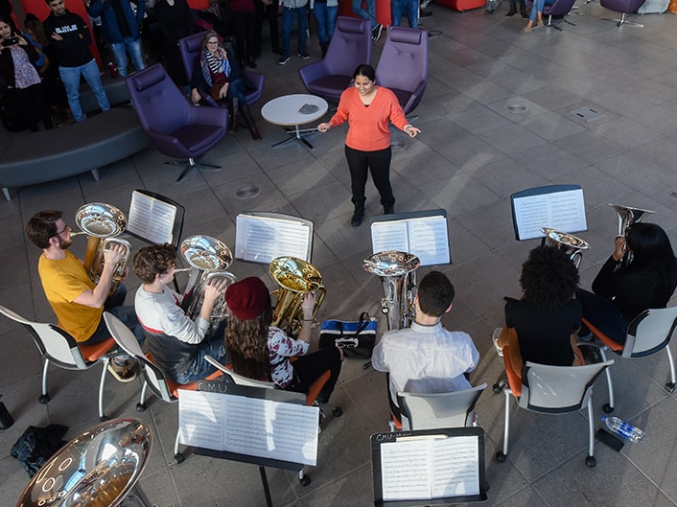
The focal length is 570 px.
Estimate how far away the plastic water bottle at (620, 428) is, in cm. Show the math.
Opposite edges: (602, 418), (642, 439)
True size ≈ 28.7 cm
Size in pixels = √((642 - 602)² + (439 - 418)²) = 45 px
Distance = focal length × true size / size in pixels = 570 × 28.7 / 45 = 363.5 cm
